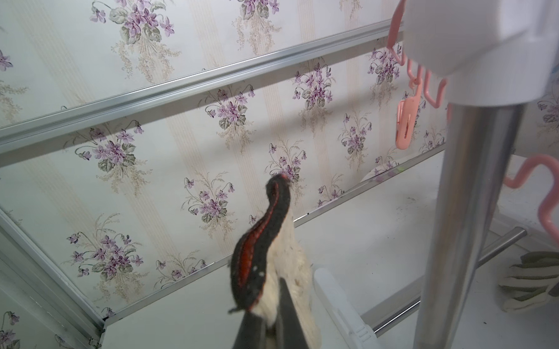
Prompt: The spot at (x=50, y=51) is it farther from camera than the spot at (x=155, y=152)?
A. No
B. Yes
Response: A. No

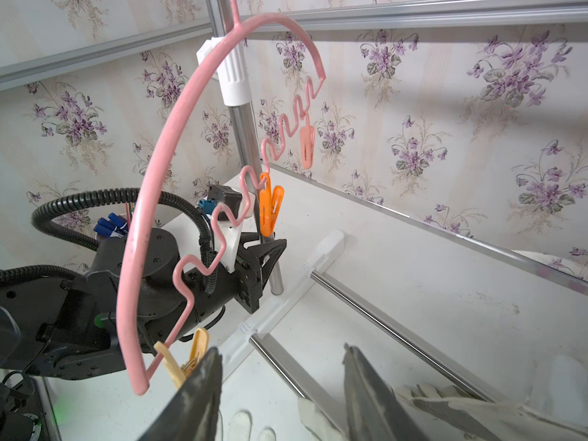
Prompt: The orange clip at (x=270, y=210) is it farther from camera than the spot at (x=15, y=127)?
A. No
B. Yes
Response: A. No

